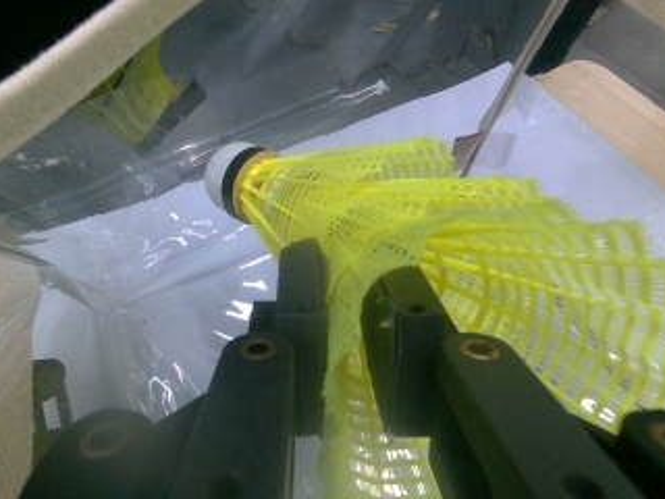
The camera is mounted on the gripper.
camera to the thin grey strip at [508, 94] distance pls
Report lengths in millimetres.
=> 248 millimetres
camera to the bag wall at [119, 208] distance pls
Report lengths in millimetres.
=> 294 millimetres
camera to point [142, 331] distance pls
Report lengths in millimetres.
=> 246 millimetres
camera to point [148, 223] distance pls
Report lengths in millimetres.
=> 286 millimetres
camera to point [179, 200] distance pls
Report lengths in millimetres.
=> 298 millimetres
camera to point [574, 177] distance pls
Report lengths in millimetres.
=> 325 millimetres
